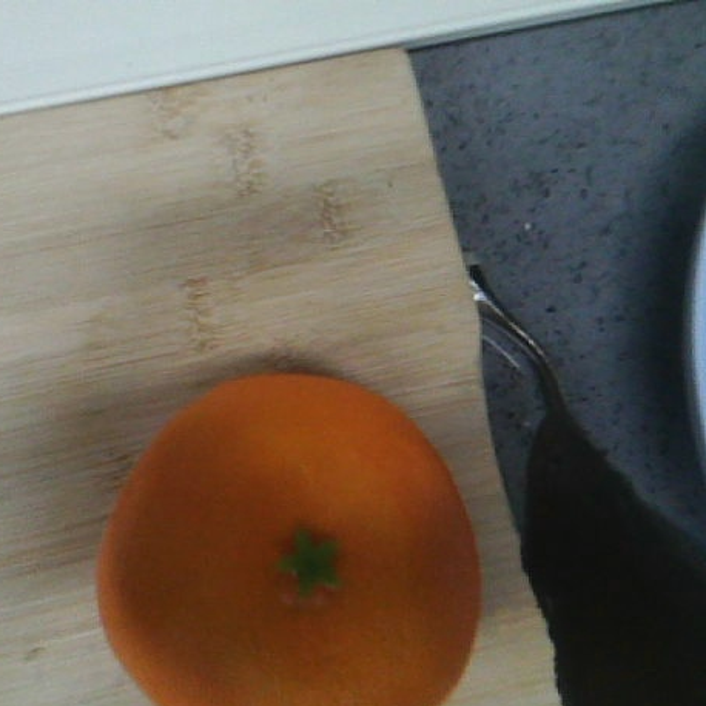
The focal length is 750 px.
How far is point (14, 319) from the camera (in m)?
0.194
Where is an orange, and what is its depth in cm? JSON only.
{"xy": [290, 569], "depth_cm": 13.2}
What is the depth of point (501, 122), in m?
0.225
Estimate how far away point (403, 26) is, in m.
0.217
